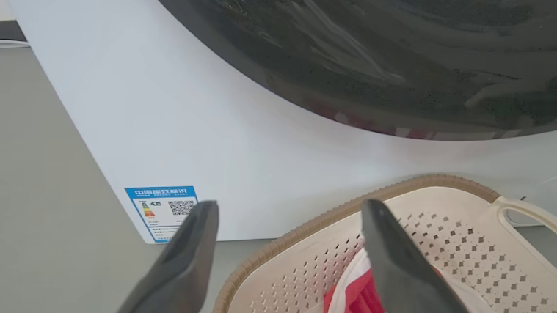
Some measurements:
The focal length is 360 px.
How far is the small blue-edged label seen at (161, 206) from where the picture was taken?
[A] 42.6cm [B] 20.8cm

A

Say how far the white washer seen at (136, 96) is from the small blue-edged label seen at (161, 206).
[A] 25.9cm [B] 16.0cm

B

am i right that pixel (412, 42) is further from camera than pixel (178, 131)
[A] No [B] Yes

A

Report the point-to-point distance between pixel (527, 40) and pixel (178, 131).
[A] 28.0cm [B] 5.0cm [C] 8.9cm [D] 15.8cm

A

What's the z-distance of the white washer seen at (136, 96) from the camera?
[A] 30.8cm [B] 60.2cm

A

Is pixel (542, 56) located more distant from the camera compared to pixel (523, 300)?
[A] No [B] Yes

A

